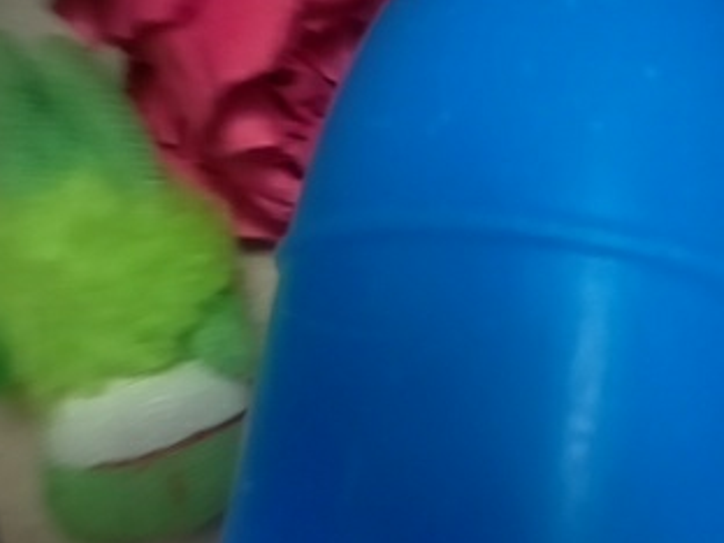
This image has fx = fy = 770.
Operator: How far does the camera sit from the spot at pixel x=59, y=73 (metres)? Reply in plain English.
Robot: The distance between the lens and the spot at pixel x=59, y=73 is 0.113 metres.
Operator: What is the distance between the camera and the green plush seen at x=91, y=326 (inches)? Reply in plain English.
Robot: The distance from the camera to the green plush seen at x=91, y=326 is 4.2 inches.
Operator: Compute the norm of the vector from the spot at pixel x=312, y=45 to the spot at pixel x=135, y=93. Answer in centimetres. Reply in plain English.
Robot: The 3D distance between the spot at pixel x=312, y=45 and the spot at pixel x=135, y=93 comes to 2.7 centimetres.
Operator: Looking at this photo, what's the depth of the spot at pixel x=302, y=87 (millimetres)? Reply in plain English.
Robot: The z-distance from the camera to the spot at pixel x=302, y=87 is 115 millimetres.
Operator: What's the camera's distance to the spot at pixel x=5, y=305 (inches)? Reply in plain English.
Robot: Looking through the camera, the spot at pixel x=5, y=305 is about 4.2 inches away.
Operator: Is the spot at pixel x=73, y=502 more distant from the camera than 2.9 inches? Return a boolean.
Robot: True
